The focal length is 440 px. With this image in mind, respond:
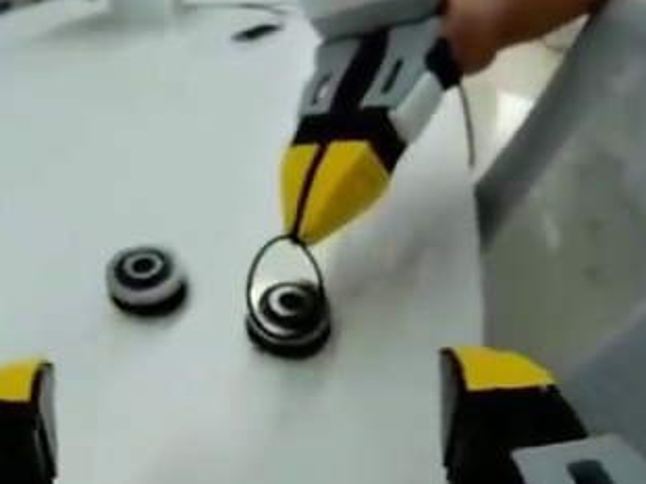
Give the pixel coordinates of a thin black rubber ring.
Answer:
(256, 260)

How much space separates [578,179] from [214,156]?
283 mm

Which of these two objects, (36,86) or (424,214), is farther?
(36,86)

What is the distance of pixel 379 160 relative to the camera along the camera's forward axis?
19.1 centimetres

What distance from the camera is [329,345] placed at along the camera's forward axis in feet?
0.72

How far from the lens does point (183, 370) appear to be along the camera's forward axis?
0.643 ft

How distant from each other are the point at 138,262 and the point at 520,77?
3288mm

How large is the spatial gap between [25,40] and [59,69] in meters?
0.26

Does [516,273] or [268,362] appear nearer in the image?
[268,362]

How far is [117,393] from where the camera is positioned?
179 millimetres

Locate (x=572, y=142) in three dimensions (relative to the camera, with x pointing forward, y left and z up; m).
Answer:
(0.284, -0.187, 0.063)

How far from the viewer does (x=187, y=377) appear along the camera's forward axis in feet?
0.64

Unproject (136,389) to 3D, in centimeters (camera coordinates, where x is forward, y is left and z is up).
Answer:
(18.3, 8.2, -7.1)

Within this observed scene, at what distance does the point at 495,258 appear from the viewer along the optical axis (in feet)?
1.09

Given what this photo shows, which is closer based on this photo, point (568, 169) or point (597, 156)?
point (597, 156)

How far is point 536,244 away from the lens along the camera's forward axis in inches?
11.49

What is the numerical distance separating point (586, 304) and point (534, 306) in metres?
0.04

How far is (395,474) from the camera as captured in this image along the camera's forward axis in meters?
0.17
